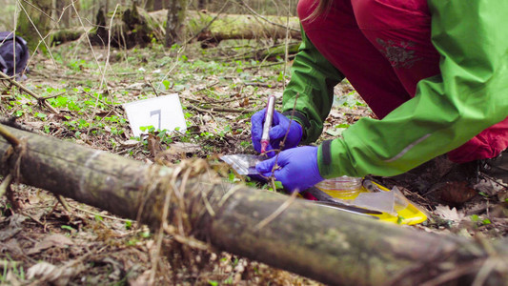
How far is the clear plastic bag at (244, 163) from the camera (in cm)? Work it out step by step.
Endpoints: (219, 158), (262, 160)
Actual size ≈ 24.2 cm
Apparent size = √((262 − 219)² + (160 − 158)²) = 43 px
Focal length ≈ 380 px
Distance = focal length × actual size ÷ apparent size = 380 × 24.2 ÷ 43 = 213.9 cm
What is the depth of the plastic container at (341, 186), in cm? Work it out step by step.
Endpoints: (315, 185), (362, 185)
Actual size ≈ 27.0 cm
Apparent size = 362 − 315 = 47 px
Distance = focal length × actual size ÷ apparent size = 380 × 27.0 ÷ 47 = 218.3 cm
